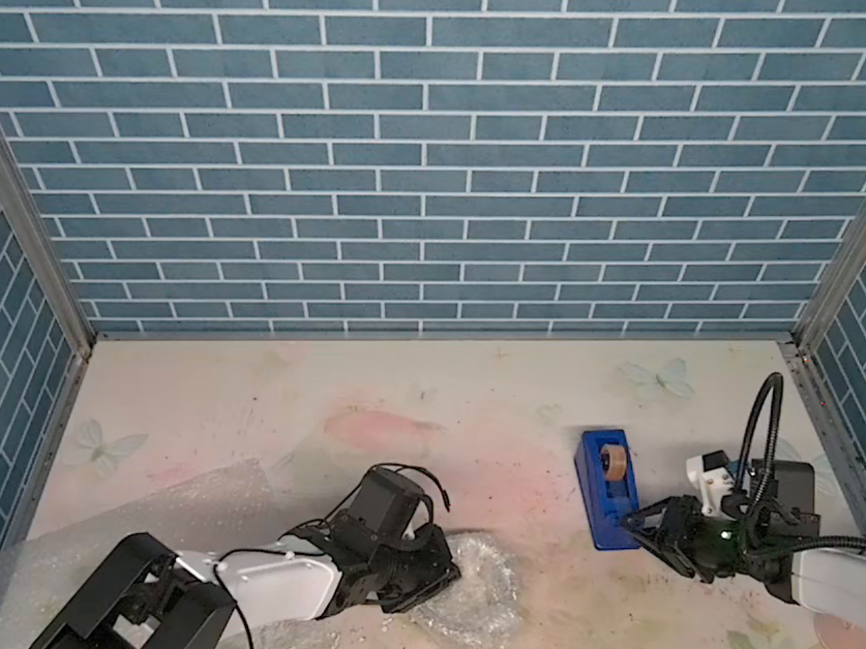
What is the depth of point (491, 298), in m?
1.221
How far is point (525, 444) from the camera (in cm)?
110.2
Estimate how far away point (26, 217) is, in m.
1.064
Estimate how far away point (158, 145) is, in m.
1.003
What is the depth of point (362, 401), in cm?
115.2
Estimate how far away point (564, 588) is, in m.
0.967
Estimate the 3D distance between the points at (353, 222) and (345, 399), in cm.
26.2
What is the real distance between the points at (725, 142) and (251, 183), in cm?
64.1
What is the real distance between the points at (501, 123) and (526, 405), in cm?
40.5
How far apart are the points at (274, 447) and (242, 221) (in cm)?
33.1
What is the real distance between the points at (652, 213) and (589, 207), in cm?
9.5
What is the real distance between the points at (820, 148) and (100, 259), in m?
1.037
